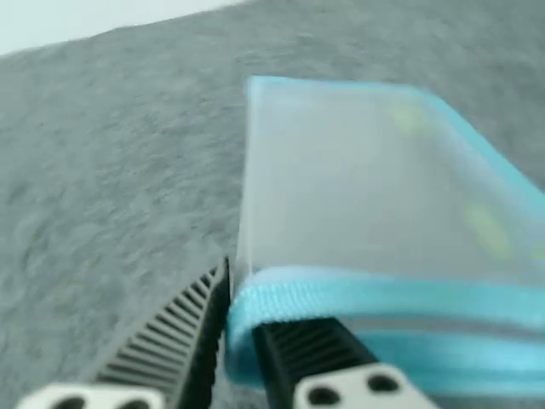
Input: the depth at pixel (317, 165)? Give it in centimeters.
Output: 19.2
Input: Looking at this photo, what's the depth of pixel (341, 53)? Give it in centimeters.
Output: 29.2
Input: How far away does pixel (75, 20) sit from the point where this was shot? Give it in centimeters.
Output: 35.4
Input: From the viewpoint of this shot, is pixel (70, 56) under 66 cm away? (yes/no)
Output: yes
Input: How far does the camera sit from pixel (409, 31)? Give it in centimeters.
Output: 29.0
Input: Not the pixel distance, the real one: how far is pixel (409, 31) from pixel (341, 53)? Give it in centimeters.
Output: 5.3
